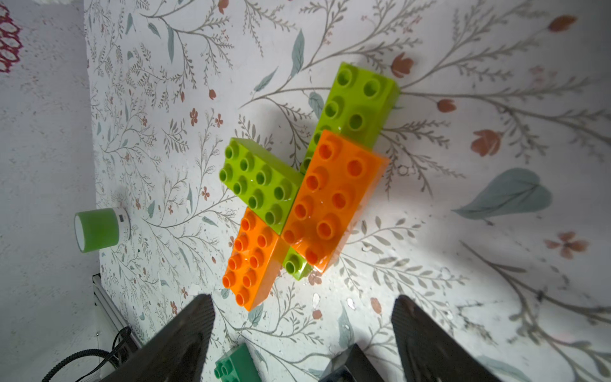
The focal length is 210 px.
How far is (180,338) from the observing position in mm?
73

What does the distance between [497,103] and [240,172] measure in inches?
5.54

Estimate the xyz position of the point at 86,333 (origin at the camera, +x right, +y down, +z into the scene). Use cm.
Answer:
(-58.3, 36.9, 57.4)

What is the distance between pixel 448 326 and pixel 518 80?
118 mm

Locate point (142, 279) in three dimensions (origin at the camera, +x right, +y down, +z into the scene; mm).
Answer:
(-277, 148, 366)

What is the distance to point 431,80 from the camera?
11.1 cm

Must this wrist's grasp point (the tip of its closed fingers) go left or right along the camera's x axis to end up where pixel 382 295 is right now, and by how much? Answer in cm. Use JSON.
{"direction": "right", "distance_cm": 5.0}

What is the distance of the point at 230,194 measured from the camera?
0.212m

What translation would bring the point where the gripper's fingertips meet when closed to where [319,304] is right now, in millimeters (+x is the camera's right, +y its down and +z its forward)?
(12, 33, 68)

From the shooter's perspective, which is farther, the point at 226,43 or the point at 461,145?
the point at 226,43

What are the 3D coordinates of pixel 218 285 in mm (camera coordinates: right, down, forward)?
(-94, 102, 237)

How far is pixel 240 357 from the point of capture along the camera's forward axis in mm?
210

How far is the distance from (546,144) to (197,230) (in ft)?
0.945

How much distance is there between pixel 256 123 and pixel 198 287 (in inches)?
8.04

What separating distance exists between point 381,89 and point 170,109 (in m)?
0.261

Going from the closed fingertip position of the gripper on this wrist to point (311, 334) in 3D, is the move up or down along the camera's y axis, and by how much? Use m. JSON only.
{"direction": "down", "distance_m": 0.059}

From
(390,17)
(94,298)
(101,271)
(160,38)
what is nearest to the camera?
(390,17)

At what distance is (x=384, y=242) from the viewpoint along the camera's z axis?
0.132 m

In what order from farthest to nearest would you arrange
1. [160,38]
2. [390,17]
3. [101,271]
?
[101,271] → [160,38] → [390,17]

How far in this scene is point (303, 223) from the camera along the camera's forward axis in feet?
0.375

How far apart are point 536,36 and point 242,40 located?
0.188 m

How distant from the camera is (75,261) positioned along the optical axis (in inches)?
20.77

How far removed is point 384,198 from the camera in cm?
13.0

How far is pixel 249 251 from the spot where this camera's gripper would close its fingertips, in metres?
0.063

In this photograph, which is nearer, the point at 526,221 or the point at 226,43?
the point at 526,221

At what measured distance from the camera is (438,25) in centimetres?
10.8

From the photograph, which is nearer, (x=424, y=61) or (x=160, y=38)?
(x=424, y=61)
